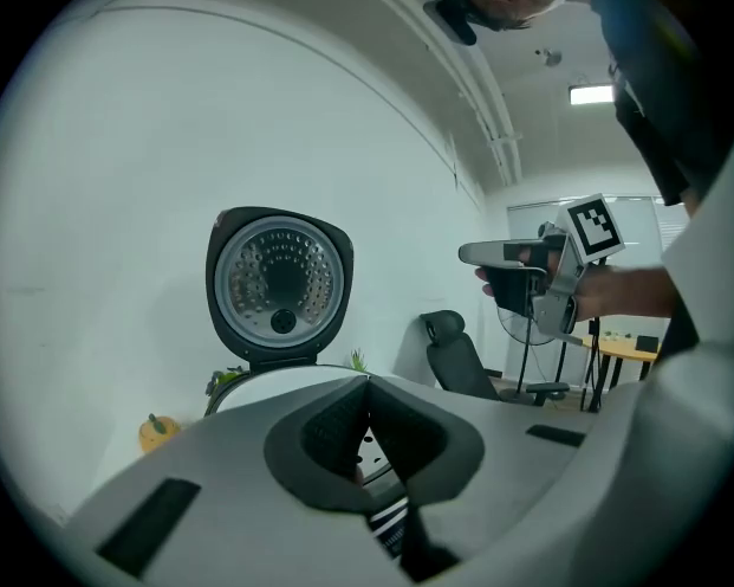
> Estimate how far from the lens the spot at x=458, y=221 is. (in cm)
That's 130.2 cm.
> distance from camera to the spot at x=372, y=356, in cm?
Estimated at 67.0 cm.
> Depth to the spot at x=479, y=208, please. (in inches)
The spot at x=479, y=208 sits about 74.4 in away.
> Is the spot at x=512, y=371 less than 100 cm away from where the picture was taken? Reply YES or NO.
NO
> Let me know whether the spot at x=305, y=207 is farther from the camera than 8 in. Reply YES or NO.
YES
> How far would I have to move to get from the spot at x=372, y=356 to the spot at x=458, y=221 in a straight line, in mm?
roughly 1264 mm
